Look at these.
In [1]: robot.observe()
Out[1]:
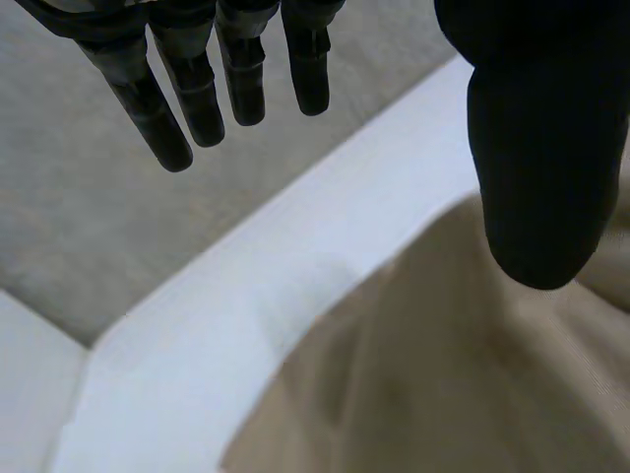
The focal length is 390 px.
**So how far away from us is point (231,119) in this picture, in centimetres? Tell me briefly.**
Looking through the camera, point (231,119) is about 55.4 centimeters away.

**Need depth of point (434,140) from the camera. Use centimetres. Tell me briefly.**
Point (434,140) sits 45.6 centimeters from the camera.

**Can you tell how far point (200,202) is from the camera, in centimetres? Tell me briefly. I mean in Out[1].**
In camera coordinates, point (200,202) has a depth of 58.1 centimeters.

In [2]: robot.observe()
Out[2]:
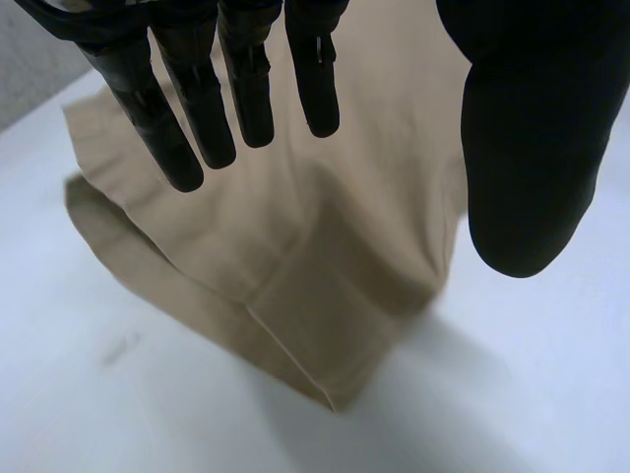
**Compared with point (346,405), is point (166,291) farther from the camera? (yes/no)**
Yes.

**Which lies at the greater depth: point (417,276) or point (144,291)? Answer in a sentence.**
Seen from the camera, of point (417,276) and point (144,291) the further one is point (144,291).

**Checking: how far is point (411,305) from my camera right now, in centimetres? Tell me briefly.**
Point (411,305) appears at a camera distance of 30.7 centimeters.

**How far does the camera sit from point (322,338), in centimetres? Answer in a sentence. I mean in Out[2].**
The estimated depth of point (322,338) from the camera is 30.1 centimeters.

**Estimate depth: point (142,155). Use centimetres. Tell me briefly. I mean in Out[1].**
Point (142,155) is at a depth of 53.0 centimeters.

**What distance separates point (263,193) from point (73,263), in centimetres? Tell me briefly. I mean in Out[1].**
distance from point (263,193) to point (73,263) is roughly 29.1 centimeters

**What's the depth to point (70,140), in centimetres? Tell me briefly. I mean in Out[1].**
The photo places point (70,140) at a depth of 49.5 centimeters.

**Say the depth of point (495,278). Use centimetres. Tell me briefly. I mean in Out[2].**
The depth of point (495,278) is 31.7 centimeters.

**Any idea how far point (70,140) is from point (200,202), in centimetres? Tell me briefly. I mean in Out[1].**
Point (70,140) and point (200,202) sit about 18.2 centimeters from each other.

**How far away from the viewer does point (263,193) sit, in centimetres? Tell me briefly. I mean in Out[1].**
Point (263,193) lies at roughly 60.9 centimeters from the camera.

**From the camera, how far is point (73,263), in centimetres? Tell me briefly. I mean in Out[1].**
Point (73,263) appears at a camera distance of 54.7 centimeters.

